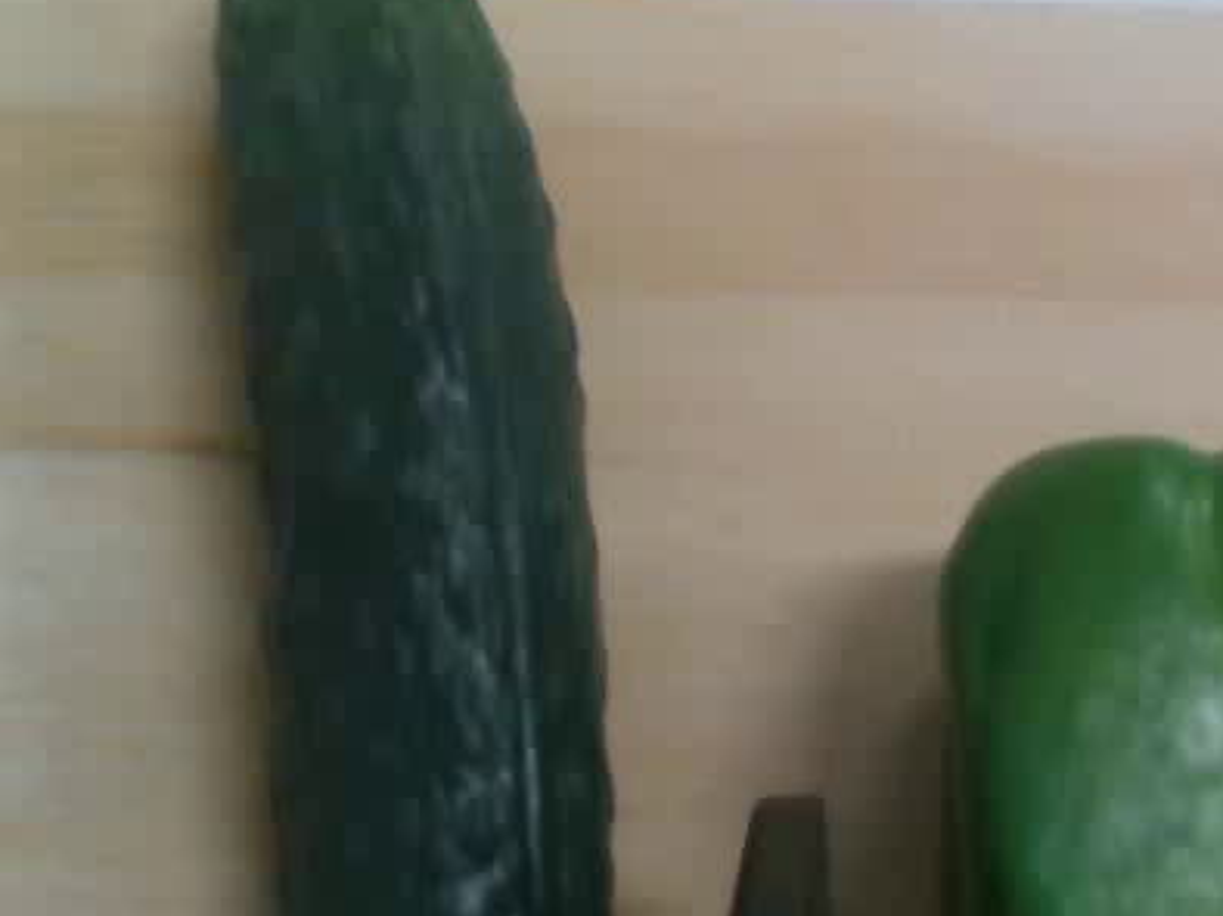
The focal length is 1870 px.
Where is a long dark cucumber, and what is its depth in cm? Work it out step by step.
Pixel: (439, 756)
Opposite edges: (264, 511), (583, 488)
Size in pixels = sqrt((583 - 264)^2 + (511 - 488)^2) = 320 px
Real size ≈ 3.6 cm
Depth = focal length * real size / size in pixels = 1870 * 3.6 / 320 = 21.0 cm
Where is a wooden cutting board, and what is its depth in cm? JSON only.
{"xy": [886, 246], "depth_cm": 26.4}
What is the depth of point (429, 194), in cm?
21.6
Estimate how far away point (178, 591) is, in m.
0.242
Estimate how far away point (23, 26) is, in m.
0.256
